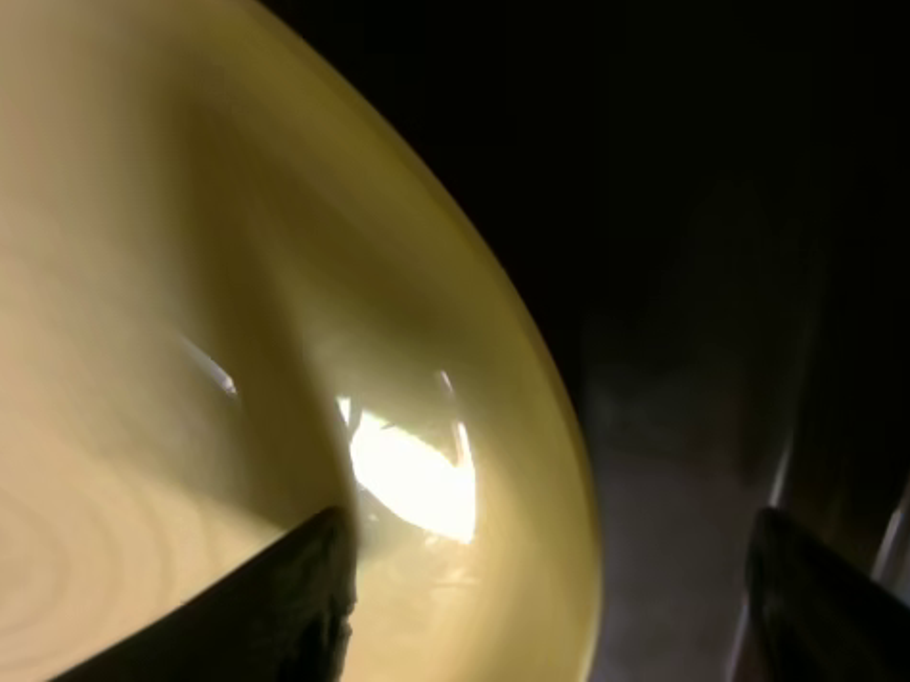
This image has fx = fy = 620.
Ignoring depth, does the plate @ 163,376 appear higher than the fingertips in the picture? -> Yes.
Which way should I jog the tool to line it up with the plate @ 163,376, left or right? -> Easy: left.
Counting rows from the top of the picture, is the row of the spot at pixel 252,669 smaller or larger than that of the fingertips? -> The row number is larger for the spot at pixel 252,669.
